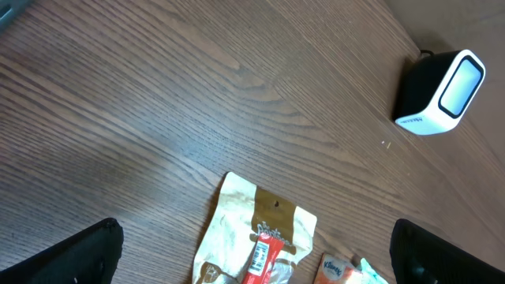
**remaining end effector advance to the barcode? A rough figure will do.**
0.11 m

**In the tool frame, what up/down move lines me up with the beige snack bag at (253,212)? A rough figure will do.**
down 0.12 m

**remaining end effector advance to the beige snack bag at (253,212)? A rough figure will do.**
0.15 m

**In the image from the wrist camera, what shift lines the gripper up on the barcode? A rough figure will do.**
right 0.00 m and down 0.16 m

